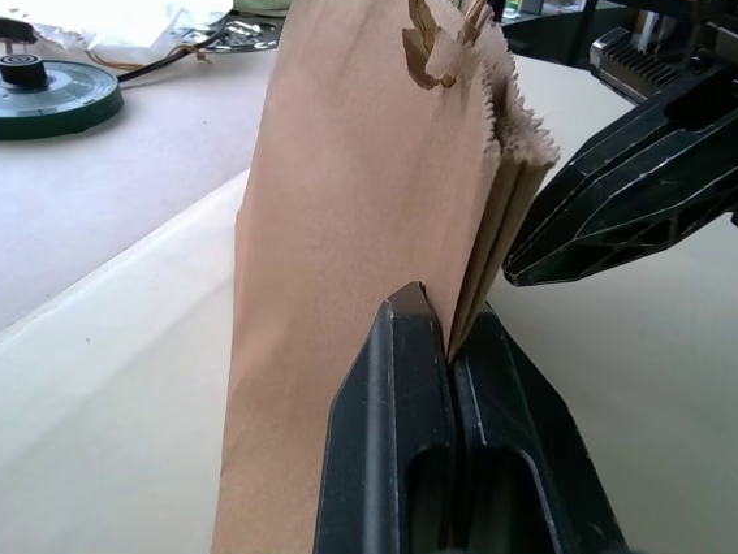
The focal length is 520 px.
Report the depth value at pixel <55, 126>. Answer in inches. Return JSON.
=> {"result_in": 11.9}
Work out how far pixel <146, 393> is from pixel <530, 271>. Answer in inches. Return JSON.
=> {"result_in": 5.0}
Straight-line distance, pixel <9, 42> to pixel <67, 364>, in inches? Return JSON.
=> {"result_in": 12.1}
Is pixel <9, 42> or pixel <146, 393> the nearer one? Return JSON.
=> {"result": "pixel <146, 393>"}
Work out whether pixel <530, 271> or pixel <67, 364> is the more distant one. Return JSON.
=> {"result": "pixel <67, 364>"}
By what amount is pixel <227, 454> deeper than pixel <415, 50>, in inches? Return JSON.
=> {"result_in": 2.2}
